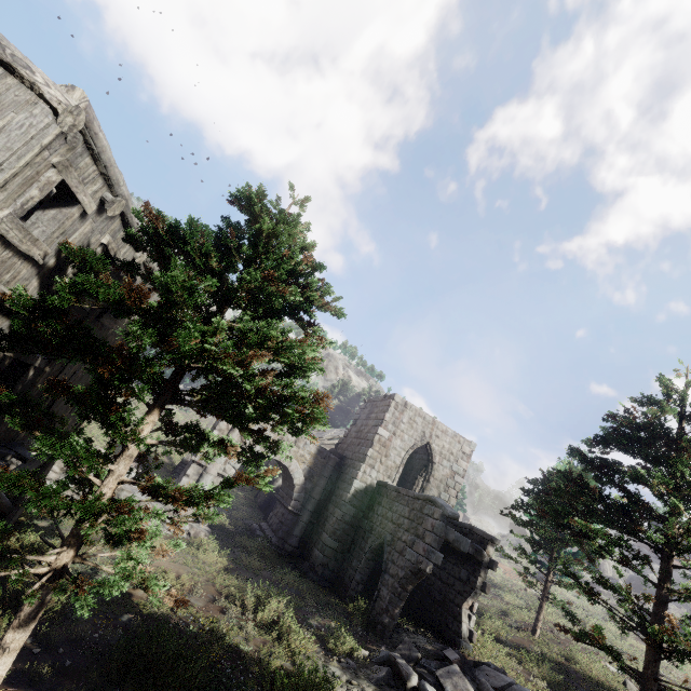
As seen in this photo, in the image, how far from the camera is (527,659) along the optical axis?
13.3 meters

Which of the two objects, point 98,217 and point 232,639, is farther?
point 232,639

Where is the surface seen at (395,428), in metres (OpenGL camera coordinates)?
(2.74, -4.51, -18.88)

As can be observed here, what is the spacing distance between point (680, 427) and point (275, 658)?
13176mm

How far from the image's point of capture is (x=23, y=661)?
632 cm

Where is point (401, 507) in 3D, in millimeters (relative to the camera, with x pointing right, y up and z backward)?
(2386, -6974, -14828)

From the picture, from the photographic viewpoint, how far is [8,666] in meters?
5.20

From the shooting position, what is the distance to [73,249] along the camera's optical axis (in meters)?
6.44

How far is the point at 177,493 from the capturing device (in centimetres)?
548

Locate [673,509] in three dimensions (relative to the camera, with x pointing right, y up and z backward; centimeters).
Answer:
(917, -458, -966)

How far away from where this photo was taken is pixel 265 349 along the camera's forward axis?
19.0 ft

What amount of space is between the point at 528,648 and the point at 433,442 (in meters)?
9.65

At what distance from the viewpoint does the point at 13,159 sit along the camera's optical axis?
14.7 ft

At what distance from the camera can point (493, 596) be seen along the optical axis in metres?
23.4

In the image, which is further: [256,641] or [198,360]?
[256,641]

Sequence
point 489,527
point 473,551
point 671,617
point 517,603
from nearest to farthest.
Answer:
point 671,617 → point 473,551 → point 517,603 → point 489,527

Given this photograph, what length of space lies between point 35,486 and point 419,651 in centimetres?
1217

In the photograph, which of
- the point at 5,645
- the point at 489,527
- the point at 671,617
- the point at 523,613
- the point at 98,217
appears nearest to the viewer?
the point at 5,645

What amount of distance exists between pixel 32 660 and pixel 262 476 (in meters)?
5.61

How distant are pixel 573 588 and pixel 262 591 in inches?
578

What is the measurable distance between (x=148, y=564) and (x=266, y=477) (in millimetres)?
2720

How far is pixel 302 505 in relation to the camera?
18.8m

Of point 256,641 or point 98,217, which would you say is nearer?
point 98,217
